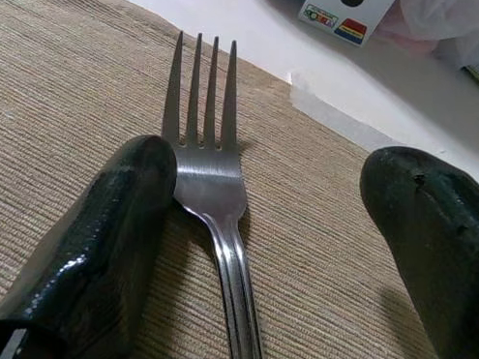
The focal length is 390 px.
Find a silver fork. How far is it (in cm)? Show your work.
Position in the image: (211, 193)
Edges: (182, 205), (246, 199)
Apparent span = √((246 − 182)² + (205 − 199)²) = 64 px
True span ≈ 1.9 cm
Depth = focal length × true span ÷ apparent span = 390 × 1.9 ÷ 64 = 11.6 cm
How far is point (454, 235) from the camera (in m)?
0.066
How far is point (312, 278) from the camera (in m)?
0.106
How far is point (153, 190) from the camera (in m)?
0.085
